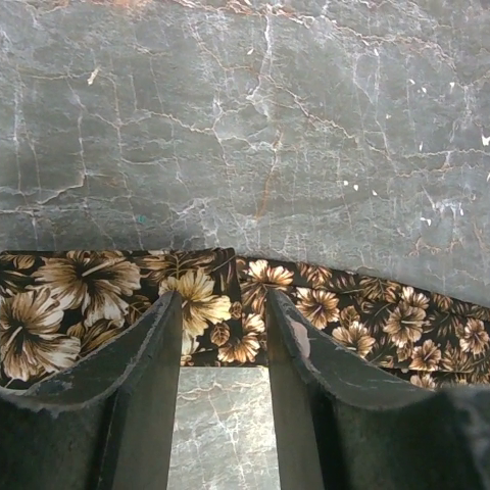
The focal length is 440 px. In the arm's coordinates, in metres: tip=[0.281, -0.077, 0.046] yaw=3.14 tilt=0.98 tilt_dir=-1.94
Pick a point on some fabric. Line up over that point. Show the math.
Fabric: pixel (79, 293)
Going straight down, the gripper lands at: (216, 300)
Offset right in the image ≈ -0.046 m
Offset up in the image ≈ 0.005 m
Image right, in the arm's axes = (cos(yaw), sin(yaw)) = (cos(3.14), sin(3.14)) = (-1.000, 0.002)
Image up, in the arm's axes = (-sin(yaw), cos(yaw)) = (-0.002, -1.000)
Move = offset right × image right + offset up × image up = -0.046 × (-1.000, 0.002) + 0.005 × (-0.002, -1.000) = (0.046, -0.005) m
Target = tip + move = (0.281, -0.077) + (0.046, -0.005) = (0.327, -0.082) m
Length of the move = √(0.046² + (-0.005)²) = 0.046 m
Lined up already (within 0.02 m)? 0.046 ≥ 0.02, so no
